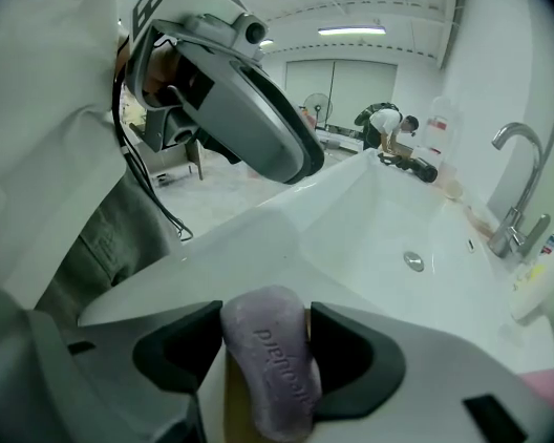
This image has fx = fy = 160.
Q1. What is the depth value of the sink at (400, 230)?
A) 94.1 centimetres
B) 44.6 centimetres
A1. B

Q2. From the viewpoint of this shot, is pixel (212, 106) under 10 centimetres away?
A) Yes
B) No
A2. A

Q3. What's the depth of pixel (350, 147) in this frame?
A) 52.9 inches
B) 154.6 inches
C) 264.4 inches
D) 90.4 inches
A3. B

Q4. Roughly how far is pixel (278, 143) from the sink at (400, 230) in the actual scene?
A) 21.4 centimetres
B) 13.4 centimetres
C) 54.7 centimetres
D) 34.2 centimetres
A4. C

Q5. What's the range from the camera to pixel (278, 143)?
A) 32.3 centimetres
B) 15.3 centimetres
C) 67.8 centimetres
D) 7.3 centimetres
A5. D

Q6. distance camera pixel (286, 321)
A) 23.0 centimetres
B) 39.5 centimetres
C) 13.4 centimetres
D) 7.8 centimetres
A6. D

